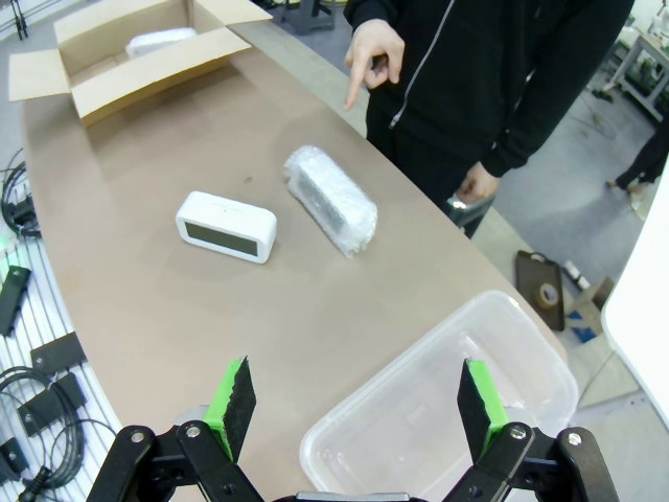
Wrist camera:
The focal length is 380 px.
Input: distance from camera to the bare white clock at (x=227, y=225)?
Output: 487 millimetres
Input: distance from camera to the spot at (x=451, y=20)?
Output: 539 millimetres
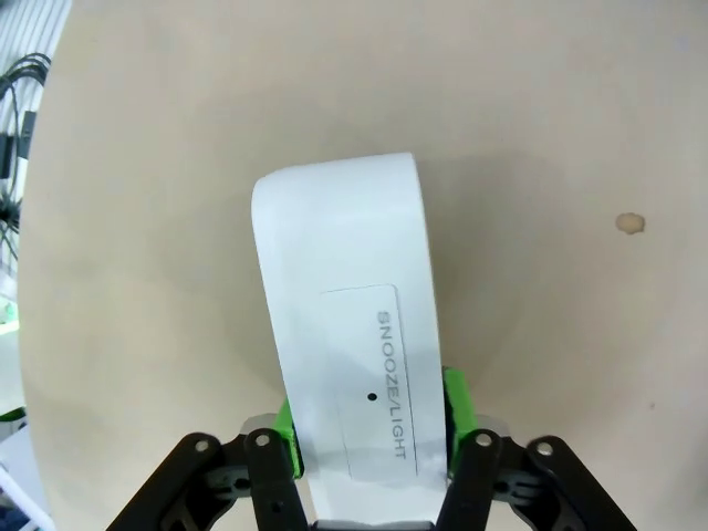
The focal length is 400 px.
Input: distance from camera to the spot at (x=93, y=386)?
Output: 235 millimetres
Input: distance from camera to the clock at (x=349, y=321)?
Output: 105 millimetres
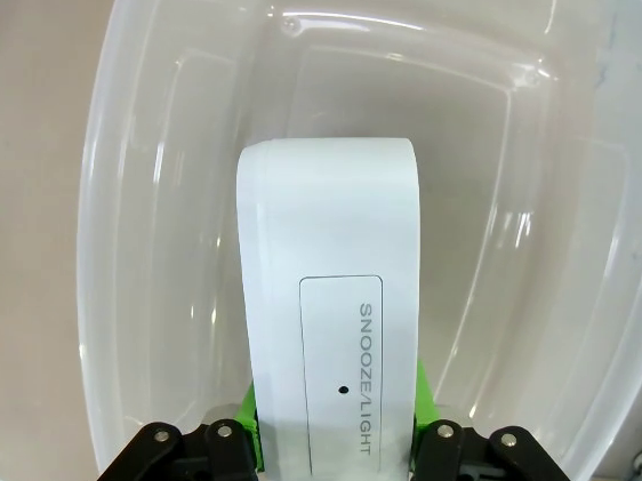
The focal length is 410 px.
Input: distance from camera to the spot at (x=264, y=275)?
Output: 101 millimetres
Input: distance from camera to the bare white clock at (x=334, y=320)?
Output: 102 millimetres
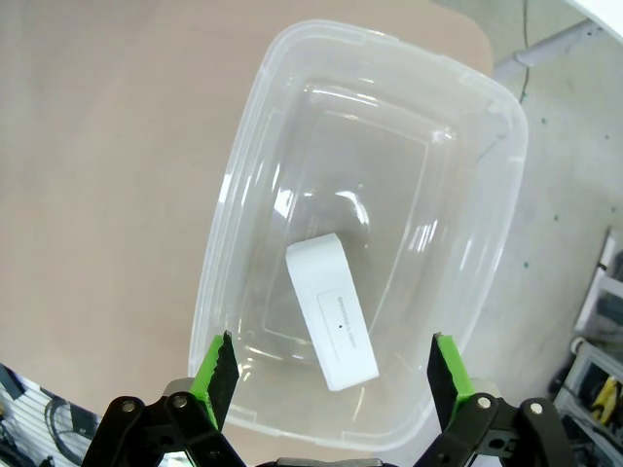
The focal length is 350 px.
Input: distance from camera to the spot at (x=269, y=327)?
Output: 367 millimetres
Input: distance from camera to the spot at (x=32, y=274)?
Output: 355 millimetres
